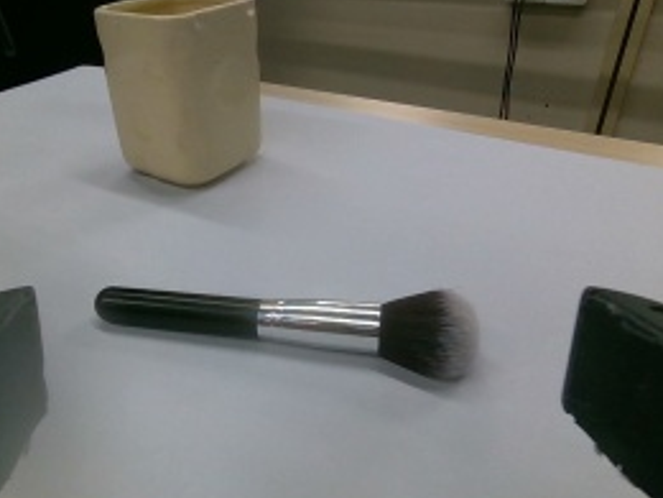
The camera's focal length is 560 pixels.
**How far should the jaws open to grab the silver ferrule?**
roughly 1.7 cm

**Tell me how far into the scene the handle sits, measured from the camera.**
I'd say 24.1 cm.

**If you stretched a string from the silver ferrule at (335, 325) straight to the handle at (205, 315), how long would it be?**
Somewhere around 5.6 cm.

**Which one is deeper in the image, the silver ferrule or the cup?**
That's the cup.

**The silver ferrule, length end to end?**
About 4.9 cm.

